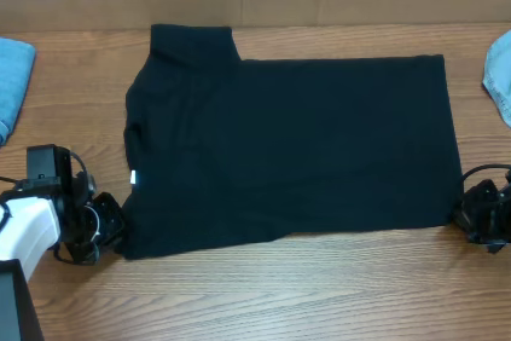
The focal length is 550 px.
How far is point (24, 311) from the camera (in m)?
0.472
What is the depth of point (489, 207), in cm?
82.7
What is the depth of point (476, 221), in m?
0.846
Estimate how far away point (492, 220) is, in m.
0.813
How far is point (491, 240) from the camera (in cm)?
85.6
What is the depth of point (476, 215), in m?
0.846
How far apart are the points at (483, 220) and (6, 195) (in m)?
0.670
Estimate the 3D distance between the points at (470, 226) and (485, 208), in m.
0.036
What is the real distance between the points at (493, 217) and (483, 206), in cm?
3.5
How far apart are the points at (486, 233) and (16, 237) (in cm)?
66.6
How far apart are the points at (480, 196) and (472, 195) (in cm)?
1.3
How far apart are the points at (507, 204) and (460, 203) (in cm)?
6.8
